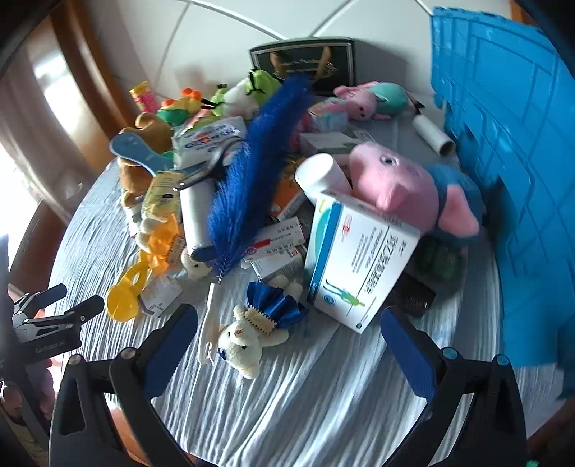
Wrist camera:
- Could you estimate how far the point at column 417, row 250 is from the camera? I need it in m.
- 0.210 metres from the camera.
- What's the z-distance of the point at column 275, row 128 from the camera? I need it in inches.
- Its depth is about 9.9 inches.
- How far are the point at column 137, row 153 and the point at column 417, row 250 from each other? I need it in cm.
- About 42.4 centimetres, straight-line.
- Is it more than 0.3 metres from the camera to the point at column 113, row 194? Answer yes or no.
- Yes
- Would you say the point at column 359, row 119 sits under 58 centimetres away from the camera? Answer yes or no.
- Yes
